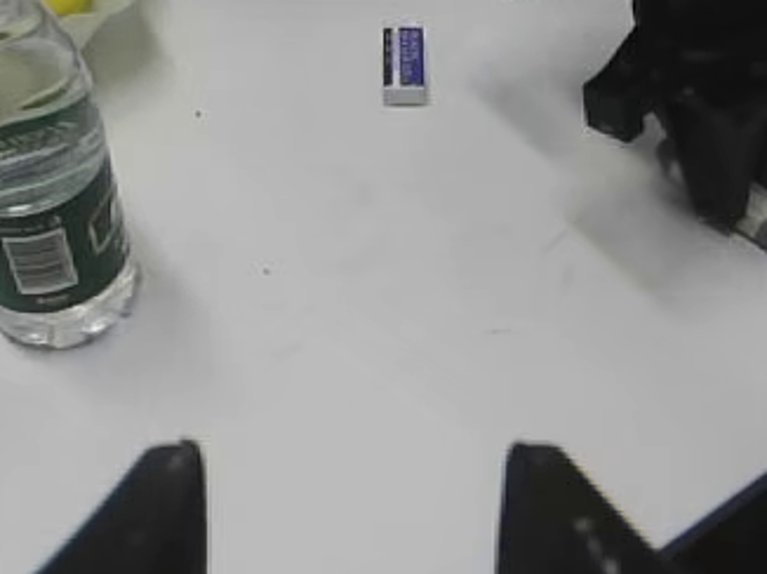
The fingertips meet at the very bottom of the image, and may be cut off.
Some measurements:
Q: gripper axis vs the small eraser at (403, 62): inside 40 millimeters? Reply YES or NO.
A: NO.
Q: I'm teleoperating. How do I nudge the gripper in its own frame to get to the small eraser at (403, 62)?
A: Right 32 millimeters, then down 51 millimeters, then forward 428 millimeters.
